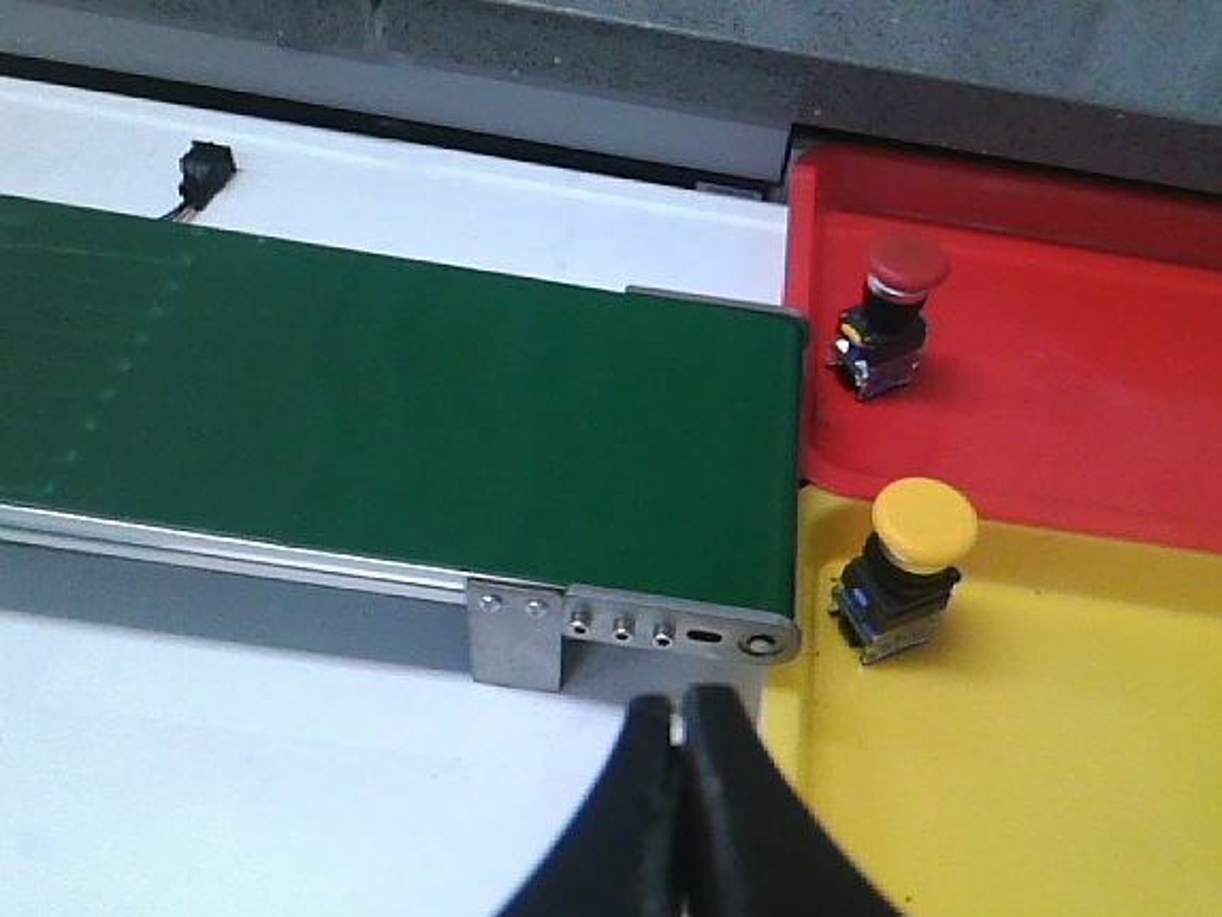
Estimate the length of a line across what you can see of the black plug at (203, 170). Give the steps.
True span ≈ 3.6 cm
Endpoints: (181, 198), (223, 146)
Apparent span = √((223 − 181)² + (198 − 146)²) = 67 px
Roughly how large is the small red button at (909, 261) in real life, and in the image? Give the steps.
True span ≈ 3.5 cm
Endpoints: (869, 261), (947, 261)
Apparent span = 947 − 869 = 78 px
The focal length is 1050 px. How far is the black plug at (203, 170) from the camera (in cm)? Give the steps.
Distance from the camera = focal length × true span ÷ apparent span = 1050 × 3.6 ÷ 67 = 56.4 cm
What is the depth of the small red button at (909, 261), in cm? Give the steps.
Distance from the camera = focal length × true span ÷ apparent span = 1050 × 3.5 ÷ 78 = 47.1 cm
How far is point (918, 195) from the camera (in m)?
0.592
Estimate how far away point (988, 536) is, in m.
0.439
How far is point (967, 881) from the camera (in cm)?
36.9
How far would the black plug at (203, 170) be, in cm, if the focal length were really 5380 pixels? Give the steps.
Distance from the camera = focal length × true span ÷ apparent span = 5380 × 3.6 ÷ 67 = 289.1 cm
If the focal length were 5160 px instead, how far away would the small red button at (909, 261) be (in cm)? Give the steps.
Distance from the camera = focal length × true span ÷ apparent span = 5160 × 3.5 ÷ 78 = 231.5 cm
